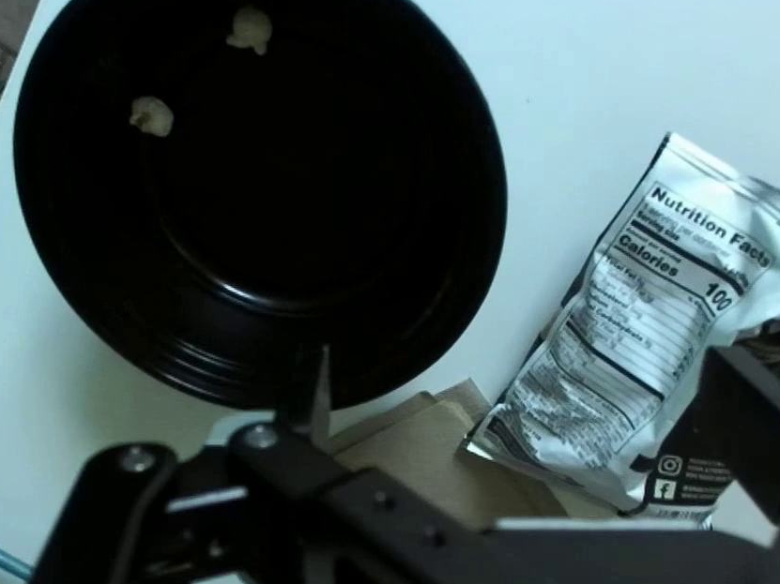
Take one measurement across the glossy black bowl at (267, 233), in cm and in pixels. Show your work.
True size ~ 17.8 cm
Edges: (18, 184), (505, 184)
Size in pixels = 505 - 18 = 487 px
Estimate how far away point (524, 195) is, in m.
0.29
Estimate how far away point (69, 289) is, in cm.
27.5
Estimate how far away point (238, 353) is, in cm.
30.1
